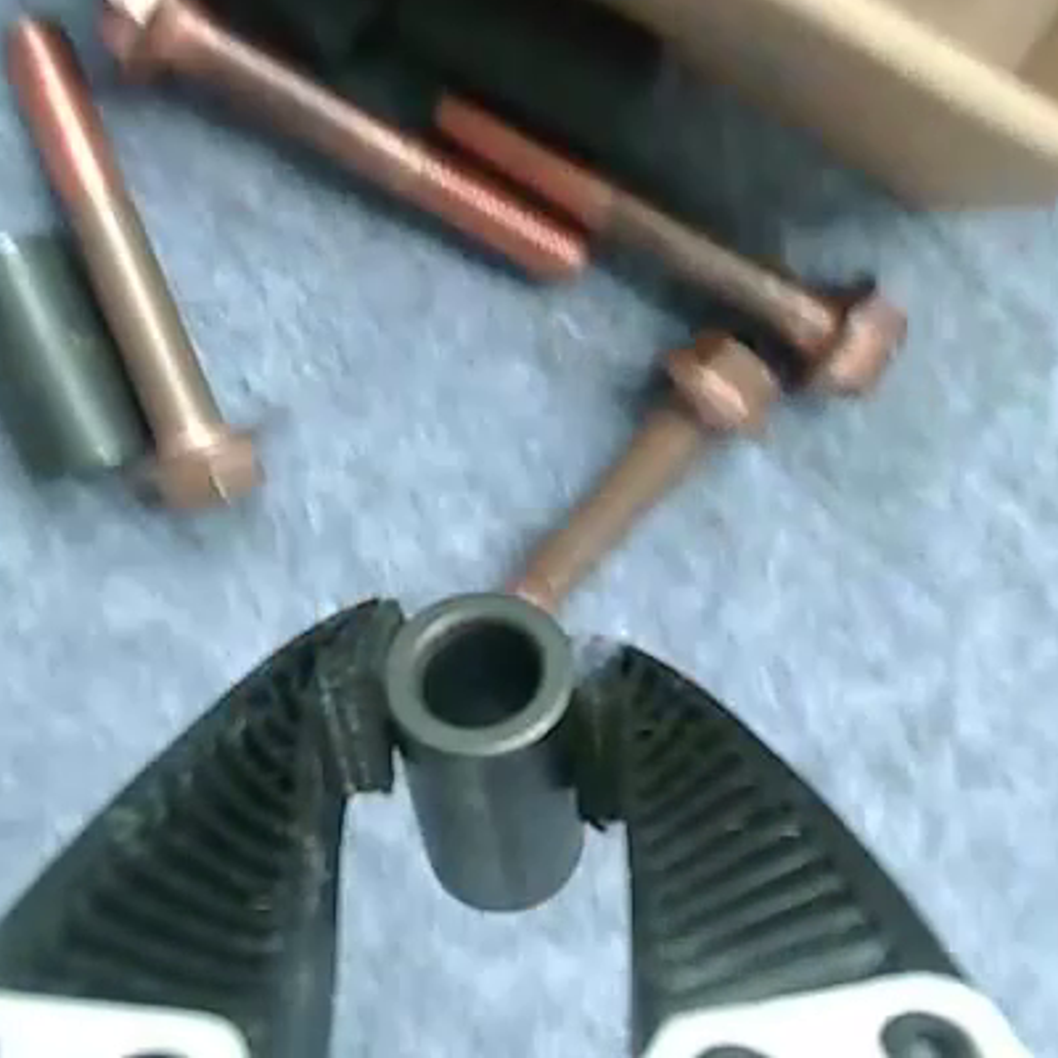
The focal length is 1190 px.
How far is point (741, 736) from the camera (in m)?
0.108
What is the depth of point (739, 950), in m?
0.082
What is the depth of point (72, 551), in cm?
17.8
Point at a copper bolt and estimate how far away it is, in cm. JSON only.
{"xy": [204, 461], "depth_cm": 16.2}
